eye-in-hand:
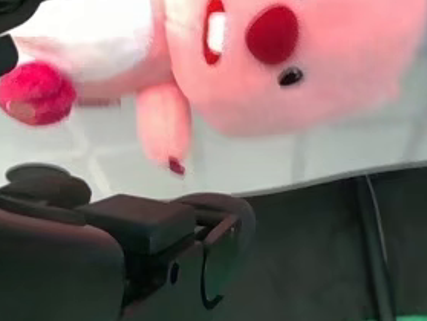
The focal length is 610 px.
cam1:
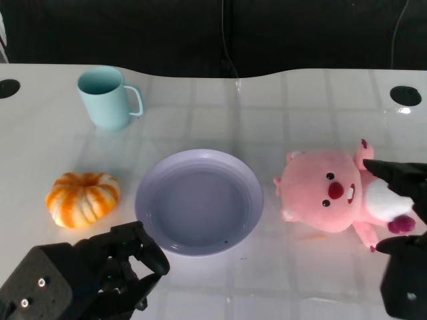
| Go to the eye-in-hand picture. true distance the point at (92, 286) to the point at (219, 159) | 441 millimetres |
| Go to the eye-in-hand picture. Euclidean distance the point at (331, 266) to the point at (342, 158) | 440 millimetres |
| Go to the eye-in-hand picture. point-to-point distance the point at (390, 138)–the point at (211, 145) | 151 millimetres |
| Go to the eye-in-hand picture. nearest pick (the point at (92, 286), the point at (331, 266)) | the point at (92, 286) |
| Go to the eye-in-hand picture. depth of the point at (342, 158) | 549 millimetres |
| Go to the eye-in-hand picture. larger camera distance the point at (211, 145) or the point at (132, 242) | the point at (211, 145) |
